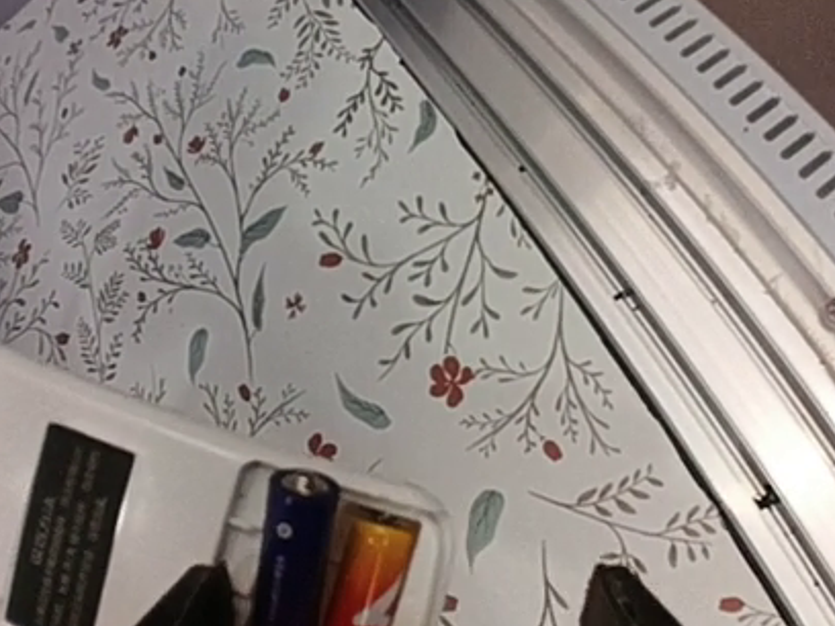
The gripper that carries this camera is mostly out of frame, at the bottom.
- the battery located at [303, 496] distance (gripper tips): 1 in
